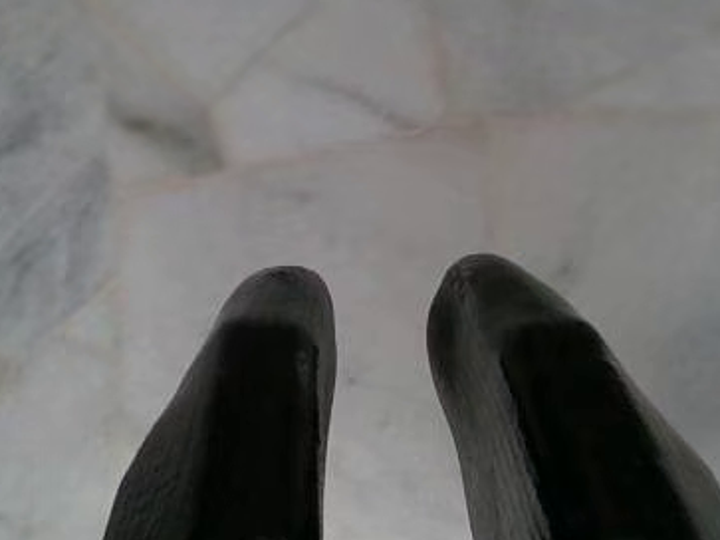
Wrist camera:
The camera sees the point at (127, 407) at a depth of 71.5 centimeters.
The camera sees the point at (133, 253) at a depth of 72.0 centimeters.
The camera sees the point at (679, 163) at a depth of 66.1 centimeters.
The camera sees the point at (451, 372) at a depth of 9.2 centimeters.
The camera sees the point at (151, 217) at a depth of 72.0 centimeters.
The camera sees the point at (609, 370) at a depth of 7.1 centimeters.
